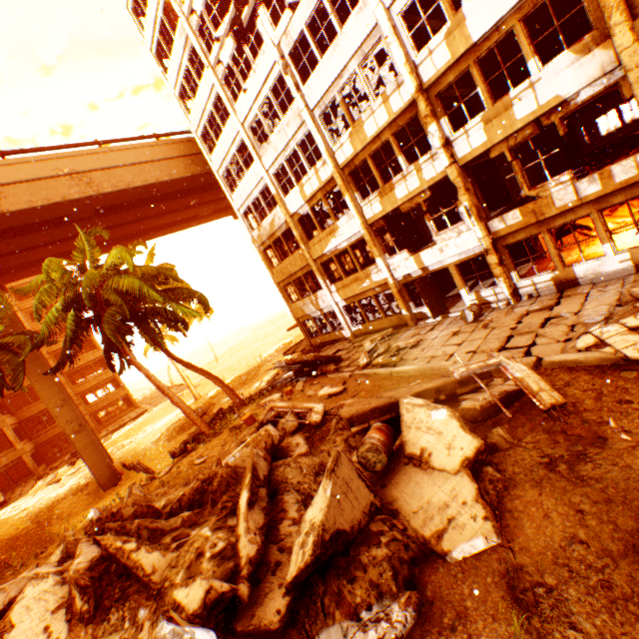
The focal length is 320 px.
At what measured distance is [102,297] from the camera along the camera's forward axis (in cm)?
1659

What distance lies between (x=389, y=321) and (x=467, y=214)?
7280 mm

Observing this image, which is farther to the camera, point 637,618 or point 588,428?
point 588,428

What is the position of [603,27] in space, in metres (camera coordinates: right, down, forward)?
(7.32, -7.53, 8.23)

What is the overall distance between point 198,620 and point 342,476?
2386 millimetres

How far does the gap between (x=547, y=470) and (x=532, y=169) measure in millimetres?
17028

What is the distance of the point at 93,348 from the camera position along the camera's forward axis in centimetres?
4597

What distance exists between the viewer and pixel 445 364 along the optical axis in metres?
10.1

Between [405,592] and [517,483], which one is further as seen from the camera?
[517,483]

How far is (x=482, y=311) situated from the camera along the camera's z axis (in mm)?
13516

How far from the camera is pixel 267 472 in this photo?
6070 mm

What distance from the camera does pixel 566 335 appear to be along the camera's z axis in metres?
8.60

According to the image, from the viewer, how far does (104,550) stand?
17.9ft

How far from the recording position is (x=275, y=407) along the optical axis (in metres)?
10.5

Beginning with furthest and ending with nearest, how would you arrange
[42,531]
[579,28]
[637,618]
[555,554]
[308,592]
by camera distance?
[42,531] > [579,28] > [308,592] > [555,554] > [637,618]

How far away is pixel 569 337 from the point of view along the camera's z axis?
8422mm

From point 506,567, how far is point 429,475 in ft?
4.99

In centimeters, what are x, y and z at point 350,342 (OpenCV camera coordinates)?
(198, 148, 2011)

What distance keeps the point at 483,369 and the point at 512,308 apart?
22.9 ft

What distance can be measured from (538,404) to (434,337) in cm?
738

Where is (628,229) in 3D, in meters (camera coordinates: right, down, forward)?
(12.56, -3.67, 12.98)

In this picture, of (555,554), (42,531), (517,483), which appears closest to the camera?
(555,554)

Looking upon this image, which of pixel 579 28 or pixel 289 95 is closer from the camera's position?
pixel 579 28
